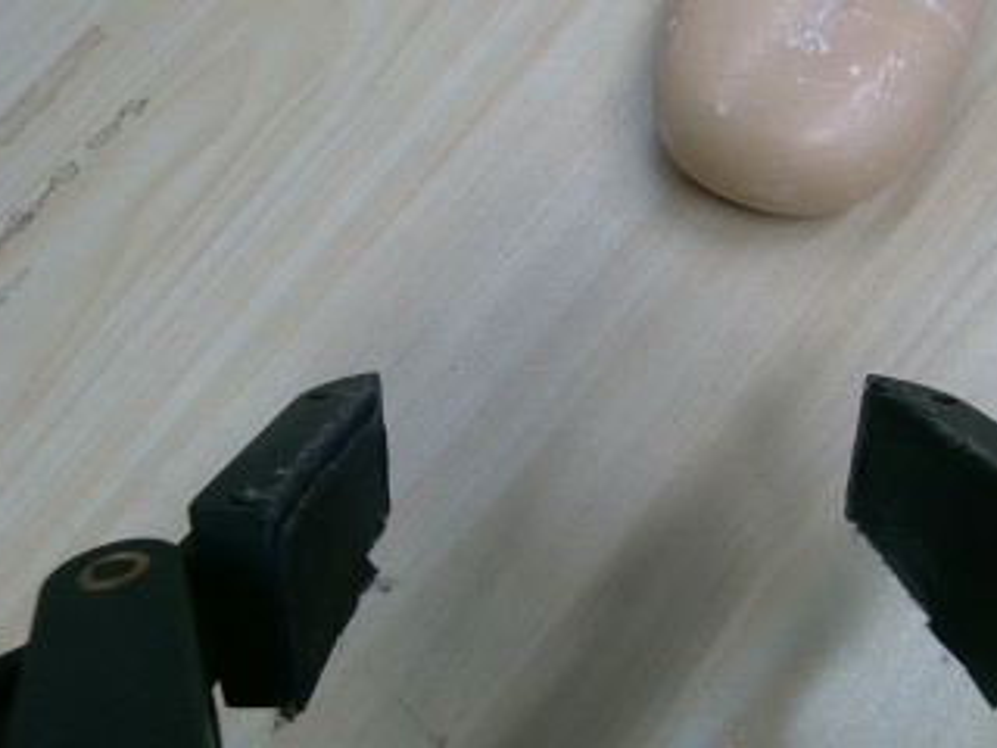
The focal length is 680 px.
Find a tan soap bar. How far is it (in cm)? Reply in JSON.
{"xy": [802, 85], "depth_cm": 11.9}
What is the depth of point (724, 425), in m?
0.133
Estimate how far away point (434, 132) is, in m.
0.155
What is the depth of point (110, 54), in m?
0.171
